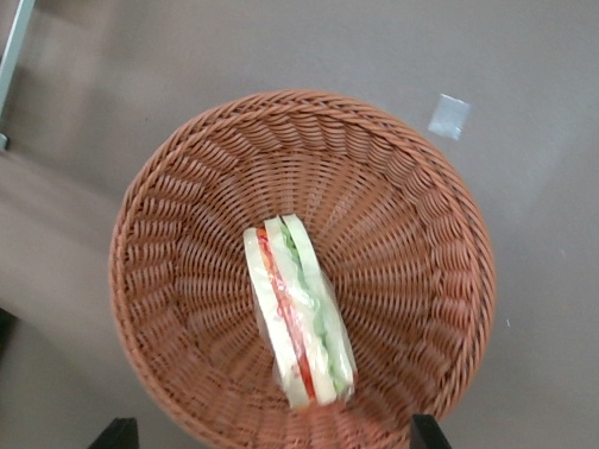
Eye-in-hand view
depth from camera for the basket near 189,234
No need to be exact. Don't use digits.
Forty centimetres.
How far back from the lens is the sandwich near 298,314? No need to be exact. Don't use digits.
Thirty-one centimetres.
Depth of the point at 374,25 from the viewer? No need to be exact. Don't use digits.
Thirty-seven centimetres.
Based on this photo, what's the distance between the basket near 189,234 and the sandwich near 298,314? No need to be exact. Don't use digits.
Fourteen centimetres.
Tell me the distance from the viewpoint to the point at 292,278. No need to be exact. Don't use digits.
Thirty-three centimetres.
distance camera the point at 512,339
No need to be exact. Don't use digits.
Thirty-eight centimetres.
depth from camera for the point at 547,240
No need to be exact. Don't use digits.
Thirty-seven centimetres.
